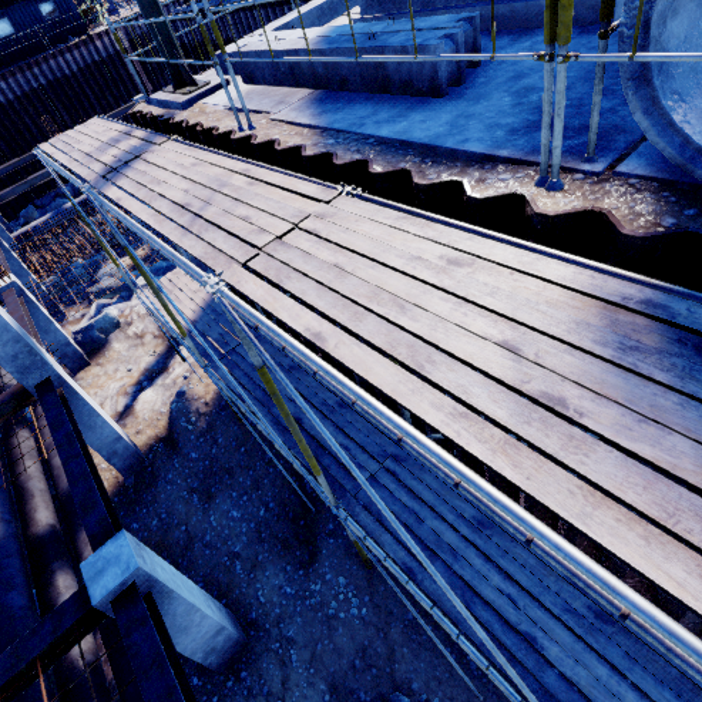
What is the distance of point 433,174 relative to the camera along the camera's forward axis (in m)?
3.65

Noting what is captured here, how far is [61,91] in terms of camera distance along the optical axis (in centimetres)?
2479

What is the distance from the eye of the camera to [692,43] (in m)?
2.66

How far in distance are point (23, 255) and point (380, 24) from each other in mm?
20132

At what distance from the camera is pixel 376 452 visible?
6773 millimetres

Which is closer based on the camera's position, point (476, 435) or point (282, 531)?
point (476, 435)

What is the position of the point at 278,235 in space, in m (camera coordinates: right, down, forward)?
(-0.61, -0.96, 3.66)

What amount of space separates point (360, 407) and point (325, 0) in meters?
9.26

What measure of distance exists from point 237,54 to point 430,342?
6.41 metres

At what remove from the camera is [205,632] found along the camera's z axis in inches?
272

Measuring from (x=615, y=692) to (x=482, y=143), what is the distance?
16.5 feet

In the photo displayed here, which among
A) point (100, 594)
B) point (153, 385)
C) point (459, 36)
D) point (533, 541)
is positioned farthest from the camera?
point (153, 385)

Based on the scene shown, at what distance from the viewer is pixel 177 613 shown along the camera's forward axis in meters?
6.24

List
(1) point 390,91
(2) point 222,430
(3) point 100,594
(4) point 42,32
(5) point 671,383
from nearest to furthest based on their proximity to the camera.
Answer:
(5) point 671,383
(1) point 390,91
(3) point 100,594
(2) point 222,430
(4) point 42,32

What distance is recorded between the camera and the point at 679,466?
1.87 metres

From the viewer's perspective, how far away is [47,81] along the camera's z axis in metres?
24.2

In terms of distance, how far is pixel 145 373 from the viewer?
1346cm

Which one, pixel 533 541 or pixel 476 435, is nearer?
pixel 533 541

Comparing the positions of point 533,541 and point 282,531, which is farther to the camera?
point 282,531

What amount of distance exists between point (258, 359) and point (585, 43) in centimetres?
453

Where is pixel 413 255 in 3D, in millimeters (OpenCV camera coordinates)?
(414, -663, 3114)

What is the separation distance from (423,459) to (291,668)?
6.98 metres

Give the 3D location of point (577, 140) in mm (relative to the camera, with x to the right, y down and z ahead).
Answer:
(1627, -1544, 3348)
